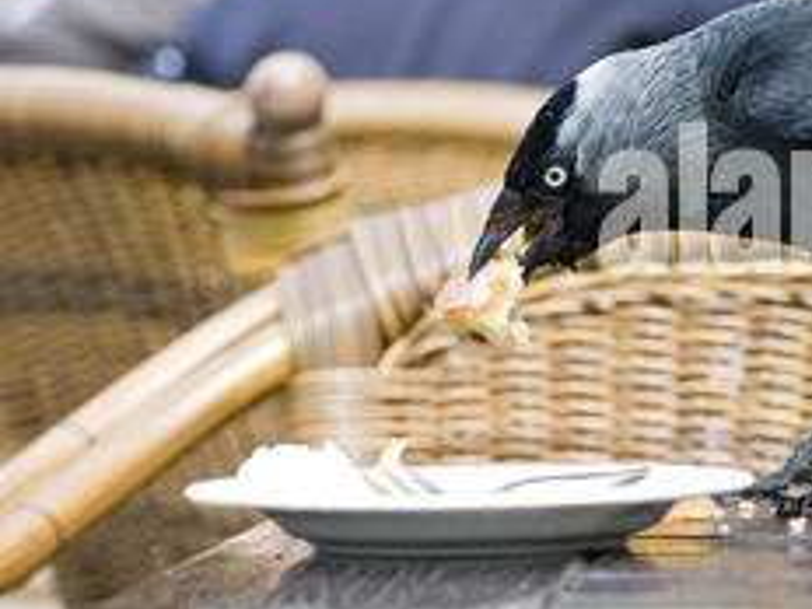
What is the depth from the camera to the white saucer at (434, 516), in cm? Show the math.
Edges: (184, 491), (741, 487)
Real size across the view ≈ 28.7 cm
Size in the image = √((741 − 184)² + (491 − 487)²) = 557 px
Focal length ≈ 5260 px
Distance from the camera = focal length × real size / size in the image = 5260 × 28.7 / 557 = 271.0 cm
